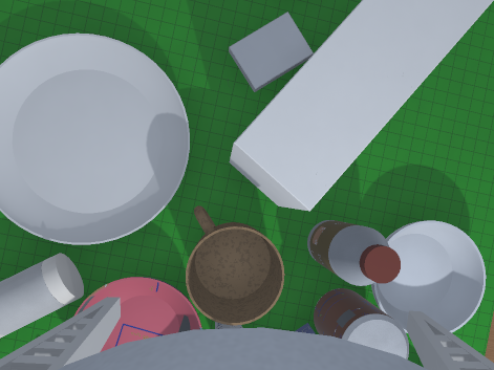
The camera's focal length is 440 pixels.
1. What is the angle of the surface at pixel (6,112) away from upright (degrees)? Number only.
65
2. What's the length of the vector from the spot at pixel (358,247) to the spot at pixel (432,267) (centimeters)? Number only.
19.9
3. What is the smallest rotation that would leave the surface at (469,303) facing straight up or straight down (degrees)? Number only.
79
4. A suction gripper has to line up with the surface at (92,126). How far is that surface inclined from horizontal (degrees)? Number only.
0
